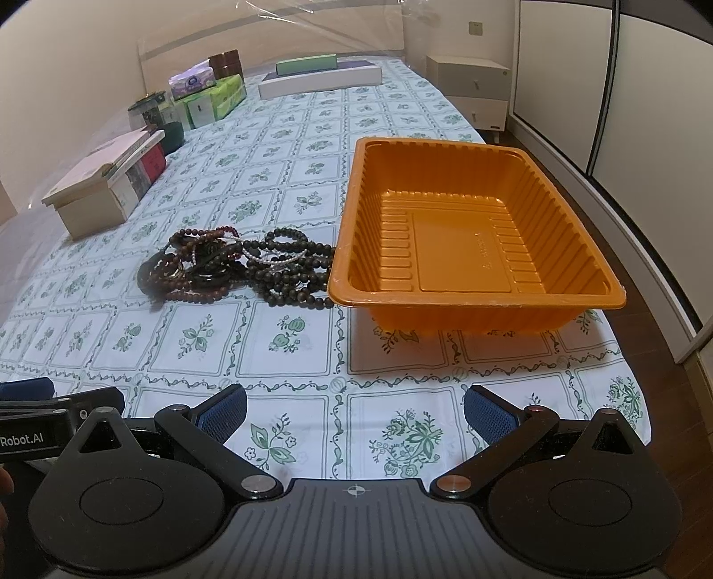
> Verify: the orange plastic tray at (x=468, y=232) has smaller depth from the camera than the cabinet at (x=472, y=89). Reply YES or NO.
YES
> What's the camera depth reading for the spot at pixel (x=300, y=267)? Answer in cm.
The spot at pixel (x=300, y=267) sits about 31 cm away.
> Need to know the nearer one: the spot at pixel (x=349, y=62) or the spot at pixel (x=525, y=388).
The nearer one is the spot at pixel (x=525, y=388).
> Of the spot at pixel (x=146, y=94) and the spot at pixel (x=559, y=314), which one is farther from the camera?
It's the spot at pixel (x=146, y=94).
> Hey, which is nearer the camera, the spot at pixel (x=616, y=424) or the spot at pixel (x=261, y=192)?
The spot at pixel (x=616, y=424) is closest.
